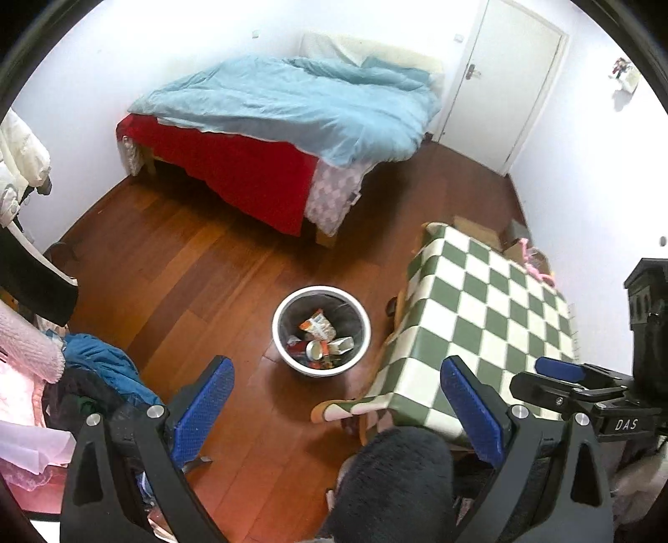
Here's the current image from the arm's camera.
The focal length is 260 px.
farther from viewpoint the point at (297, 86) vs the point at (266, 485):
The point at (297, 86)
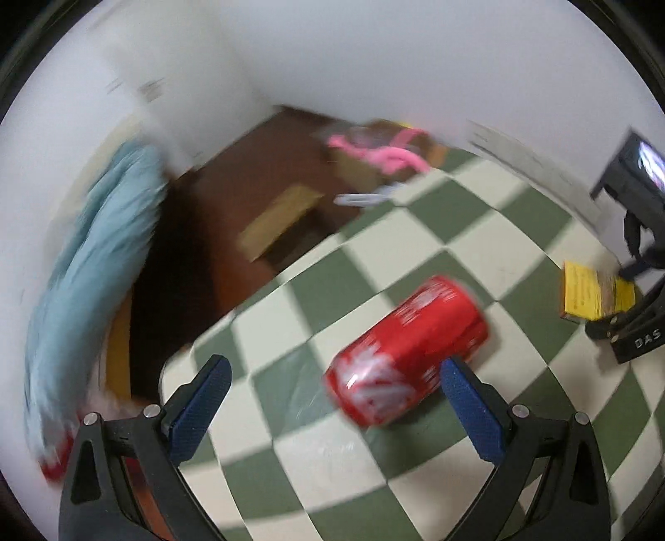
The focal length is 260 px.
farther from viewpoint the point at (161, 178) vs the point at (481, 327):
The point at (161, 178)
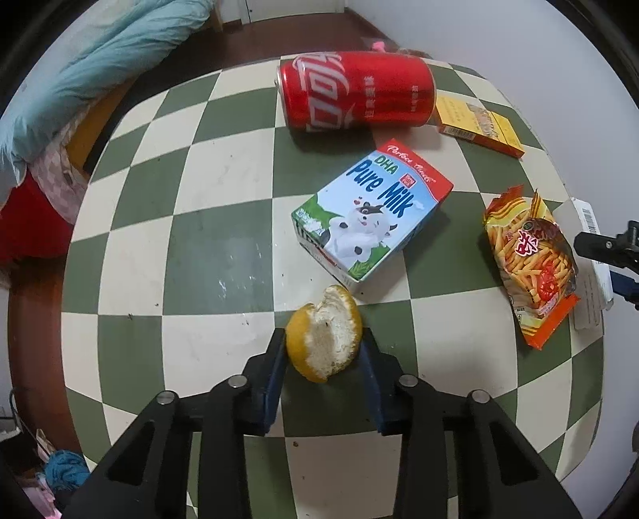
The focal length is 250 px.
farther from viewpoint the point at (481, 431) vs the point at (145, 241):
The point at (145, 241)
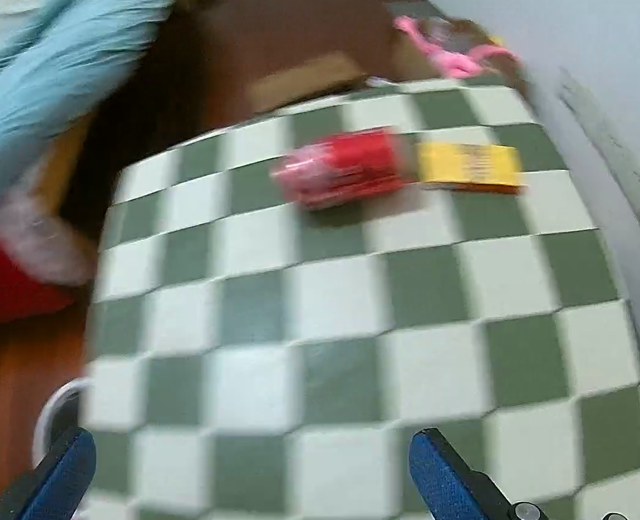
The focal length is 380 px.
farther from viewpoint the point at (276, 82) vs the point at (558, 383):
The point at (276, 82)
